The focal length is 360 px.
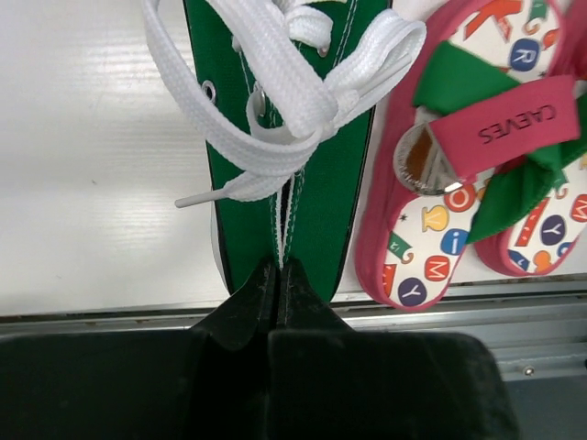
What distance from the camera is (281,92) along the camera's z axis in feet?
0.318

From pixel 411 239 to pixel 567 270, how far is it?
0.196 meters

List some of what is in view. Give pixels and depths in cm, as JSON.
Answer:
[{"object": "sneaker", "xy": [321, 201], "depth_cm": 14.1}]

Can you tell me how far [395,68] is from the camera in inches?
4.58

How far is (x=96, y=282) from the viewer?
29.3 centimetres

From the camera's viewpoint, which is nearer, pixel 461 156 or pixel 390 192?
pixel 461 156

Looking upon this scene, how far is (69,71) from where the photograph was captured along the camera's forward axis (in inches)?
9.73

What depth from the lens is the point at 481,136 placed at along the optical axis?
0.222 m

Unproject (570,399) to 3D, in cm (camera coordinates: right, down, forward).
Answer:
(31.0, 19.7, 40.2)

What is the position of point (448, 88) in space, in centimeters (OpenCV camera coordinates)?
(10.1, -9.1, 23.6)

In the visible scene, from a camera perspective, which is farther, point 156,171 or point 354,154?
point 156,171

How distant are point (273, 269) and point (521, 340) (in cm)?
36.0

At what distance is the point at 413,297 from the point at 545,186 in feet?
0.405

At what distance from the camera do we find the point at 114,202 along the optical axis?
0.908 feet

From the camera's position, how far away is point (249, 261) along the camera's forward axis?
0.469 ft

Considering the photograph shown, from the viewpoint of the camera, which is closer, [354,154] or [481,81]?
[354,154]

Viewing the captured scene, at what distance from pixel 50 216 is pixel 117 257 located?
0.057 m

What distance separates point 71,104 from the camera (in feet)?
0.831
